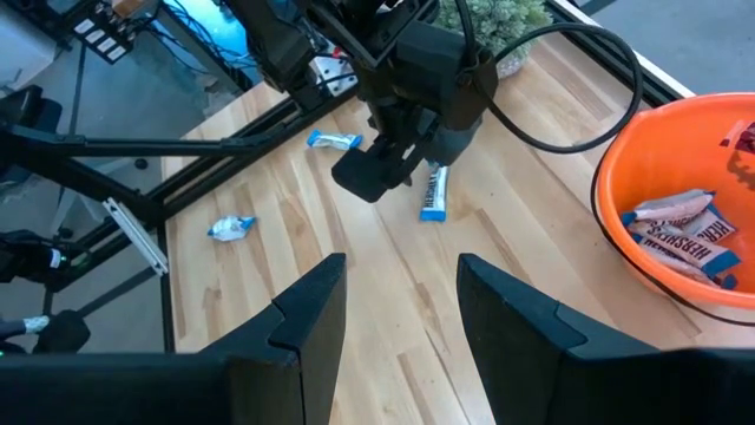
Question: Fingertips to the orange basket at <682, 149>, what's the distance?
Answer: 35.9 centimeters

